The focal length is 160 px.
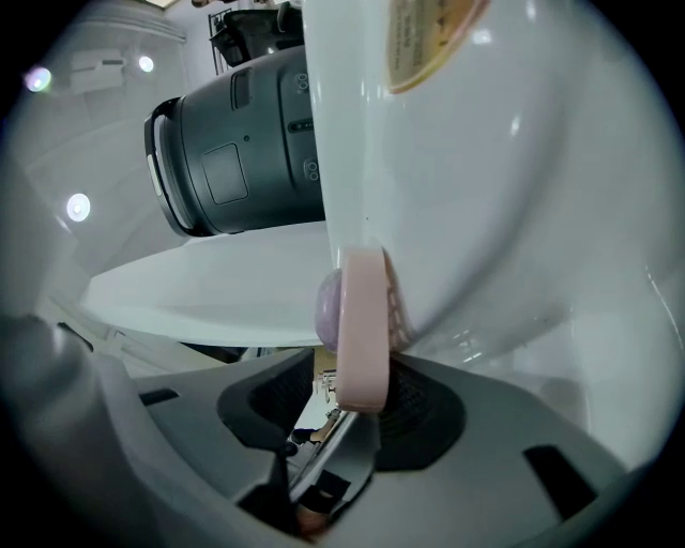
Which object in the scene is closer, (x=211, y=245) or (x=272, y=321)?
(x=272, y=321)

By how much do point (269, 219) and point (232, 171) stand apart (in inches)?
6.89

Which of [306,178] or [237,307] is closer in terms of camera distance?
[237,307]

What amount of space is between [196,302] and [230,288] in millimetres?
103

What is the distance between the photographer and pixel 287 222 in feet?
1.540

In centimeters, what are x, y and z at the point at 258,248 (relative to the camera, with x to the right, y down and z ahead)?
(-21.3, -6.3, 37.9)

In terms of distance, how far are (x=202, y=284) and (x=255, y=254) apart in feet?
0.502

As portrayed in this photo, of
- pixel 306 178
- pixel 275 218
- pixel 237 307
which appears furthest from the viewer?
pixel 275 218

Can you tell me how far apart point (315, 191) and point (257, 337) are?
0.419 metres

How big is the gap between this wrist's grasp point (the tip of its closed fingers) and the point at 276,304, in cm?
25.7

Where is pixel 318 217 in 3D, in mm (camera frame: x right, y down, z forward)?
(-74, -168, 469)

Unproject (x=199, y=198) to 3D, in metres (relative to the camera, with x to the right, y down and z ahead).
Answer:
(-0.446, -0.234, 0.378)

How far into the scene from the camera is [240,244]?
1.280 feet

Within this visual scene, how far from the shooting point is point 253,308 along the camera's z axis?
1.047 ft

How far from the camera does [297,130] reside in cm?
30.9

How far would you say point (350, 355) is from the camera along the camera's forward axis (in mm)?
73

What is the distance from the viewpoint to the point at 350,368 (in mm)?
71

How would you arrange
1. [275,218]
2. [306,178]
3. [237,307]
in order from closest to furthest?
[237,307]
[306,178]
[275,218]

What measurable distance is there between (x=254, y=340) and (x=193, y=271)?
0.251 m

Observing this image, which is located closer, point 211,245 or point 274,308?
point 274,308

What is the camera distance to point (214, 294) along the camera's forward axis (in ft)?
1.034

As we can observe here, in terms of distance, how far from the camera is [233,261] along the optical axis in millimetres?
356

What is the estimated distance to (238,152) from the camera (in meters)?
0.323

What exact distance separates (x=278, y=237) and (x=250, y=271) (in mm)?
115

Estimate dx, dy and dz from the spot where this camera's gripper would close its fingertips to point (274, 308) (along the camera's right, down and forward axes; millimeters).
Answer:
(-140, 22, 221)

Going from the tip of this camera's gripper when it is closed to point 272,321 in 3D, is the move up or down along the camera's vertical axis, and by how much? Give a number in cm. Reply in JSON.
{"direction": "down", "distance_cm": 5.5}
